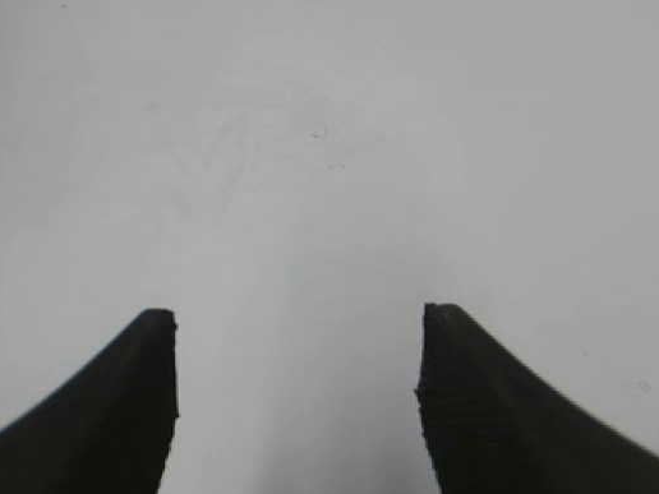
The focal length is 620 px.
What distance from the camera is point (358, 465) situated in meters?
0.343

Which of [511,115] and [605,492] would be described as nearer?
[605,492]

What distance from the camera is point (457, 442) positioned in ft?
0.332

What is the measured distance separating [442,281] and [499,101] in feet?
0.605

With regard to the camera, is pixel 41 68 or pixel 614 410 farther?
pixel 41 68

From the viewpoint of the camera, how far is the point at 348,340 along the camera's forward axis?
38.3 cm

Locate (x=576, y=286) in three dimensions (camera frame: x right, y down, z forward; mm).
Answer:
(160, 25, 416)

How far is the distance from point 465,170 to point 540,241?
0.249 feet

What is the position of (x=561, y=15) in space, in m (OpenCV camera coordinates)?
(0.214, -0.214, 0.582)

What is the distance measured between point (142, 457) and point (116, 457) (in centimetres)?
1.3

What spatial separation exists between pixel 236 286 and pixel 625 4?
0.469 meters

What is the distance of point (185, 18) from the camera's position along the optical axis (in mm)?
549

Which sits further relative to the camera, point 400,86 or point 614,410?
point 400,86

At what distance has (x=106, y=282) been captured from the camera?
39.4 centimetres

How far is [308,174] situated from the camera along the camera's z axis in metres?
0.455

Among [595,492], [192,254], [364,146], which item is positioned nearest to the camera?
[595,492]

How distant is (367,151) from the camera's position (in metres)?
0.472

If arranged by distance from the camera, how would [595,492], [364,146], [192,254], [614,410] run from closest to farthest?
[595,492] < [614,410] < [192,254] < [364,146]

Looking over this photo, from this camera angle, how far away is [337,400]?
0.362 m

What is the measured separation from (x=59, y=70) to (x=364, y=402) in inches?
14.26

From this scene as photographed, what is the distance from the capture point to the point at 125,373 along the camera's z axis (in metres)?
0.091

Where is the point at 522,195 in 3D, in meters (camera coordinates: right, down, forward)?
(0.139, -0.037, 0.456)

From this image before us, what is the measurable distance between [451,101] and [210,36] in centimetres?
21.5
